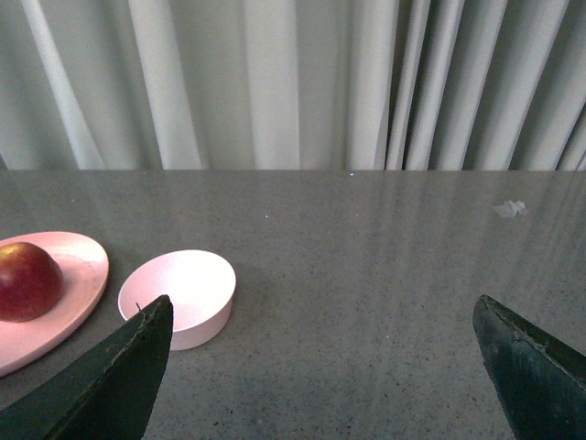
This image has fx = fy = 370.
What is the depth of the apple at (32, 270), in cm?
40.0
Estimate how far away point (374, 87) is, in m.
0.608
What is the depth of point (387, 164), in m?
0.709
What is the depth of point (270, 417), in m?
0.310
